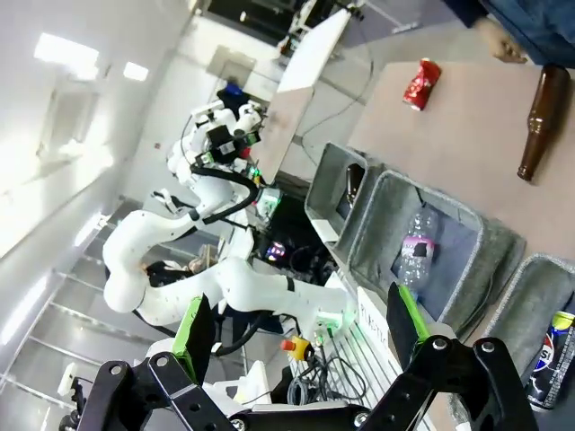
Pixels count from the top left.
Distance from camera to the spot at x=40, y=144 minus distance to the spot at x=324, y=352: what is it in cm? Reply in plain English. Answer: The spot at x=40, y=144 is farther from the camera than the spot at x=324, y=352 by 107 centimetres.
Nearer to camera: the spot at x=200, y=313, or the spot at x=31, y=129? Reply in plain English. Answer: Of the spot at x=31, y=129 and the spot at x=200, y=313, the one nearer the lens is the spot at x=200, y=313.
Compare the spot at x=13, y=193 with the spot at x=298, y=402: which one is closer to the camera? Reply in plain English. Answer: Comparing the spot at x=13, y=193 with the spot at x=298, y=402, the nearer to the camera is the spot at x=298, y=402.
